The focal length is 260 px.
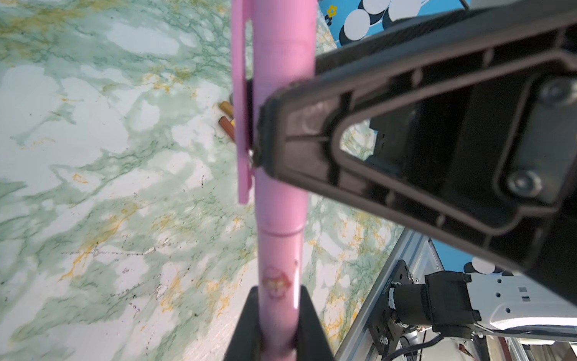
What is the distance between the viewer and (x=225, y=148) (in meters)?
0.342

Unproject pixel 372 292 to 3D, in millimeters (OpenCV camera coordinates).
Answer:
(150, 186, 498)

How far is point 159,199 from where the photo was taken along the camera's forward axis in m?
0.264

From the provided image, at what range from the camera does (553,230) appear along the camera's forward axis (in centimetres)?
6.8

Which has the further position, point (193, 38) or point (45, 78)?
point (193, 38)

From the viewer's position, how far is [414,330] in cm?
48.8

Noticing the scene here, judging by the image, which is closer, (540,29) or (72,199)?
(540,29)

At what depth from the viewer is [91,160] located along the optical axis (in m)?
0.229

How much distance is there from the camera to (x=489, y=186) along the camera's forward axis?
0.234ft

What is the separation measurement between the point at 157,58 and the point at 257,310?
320mm

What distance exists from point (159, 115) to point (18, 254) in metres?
0.163

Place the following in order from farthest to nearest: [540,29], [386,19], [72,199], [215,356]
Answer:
[386,19] → [215,356] → [72,199] → [540,29]

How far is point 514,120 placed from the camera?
6.4 centimetres

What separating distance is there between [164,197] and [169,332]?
116 millimetres

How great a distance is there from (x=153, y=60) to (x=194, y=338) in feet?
0.952

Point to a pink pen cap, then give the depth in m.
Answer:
(285, 37), 0.045 m

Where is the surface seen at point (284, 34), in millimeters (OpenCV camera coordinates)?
(-1, -25, 45)

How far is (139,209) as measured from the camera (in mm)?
250
